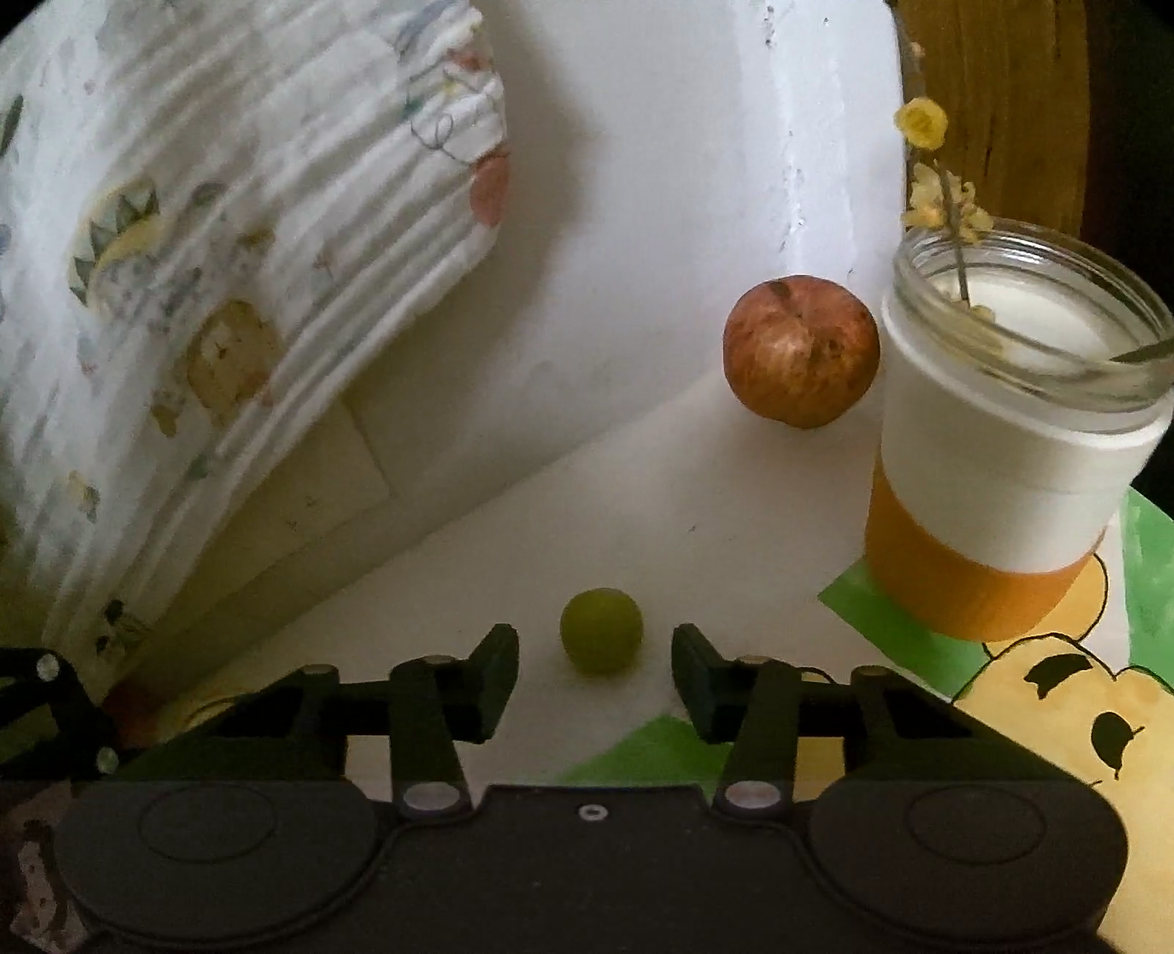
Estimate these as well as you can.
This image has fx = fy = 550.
Input: Cutting a strip off one side of this photo to lose the red apple but keep the small green fruit at (602, 632), which side should I cut, right or left?
Output: right
Input: Scanning the image from left to right, is the small green fruit at (602, 632) passed before the red apple?
Output: yes
Input: If you stood in front of the camera looking at it, would the printed cloth at (220, 279) be on your right?
Output: yes
Input: Cropping in from just one edge, from which edge, top or bottom, would the red apple survive longer than the small green fruit at (602, 632)?
Output: bottom
